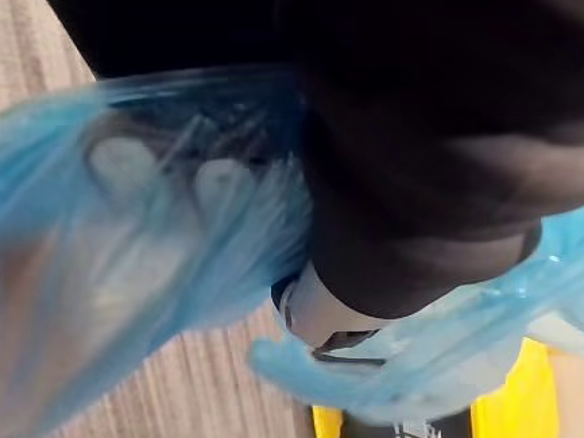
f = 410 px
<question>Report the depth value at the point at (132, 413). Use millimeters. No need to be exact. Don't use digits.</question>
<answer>Six hundred sixty-two millimetres</answer>
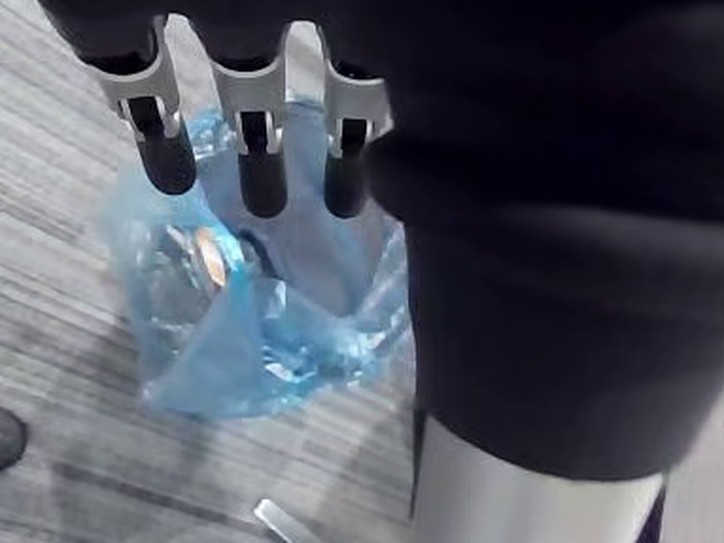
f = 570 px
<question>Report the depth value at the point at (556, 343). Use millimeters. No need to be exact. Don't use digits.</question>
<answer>Sixty-three millimetres</answer>
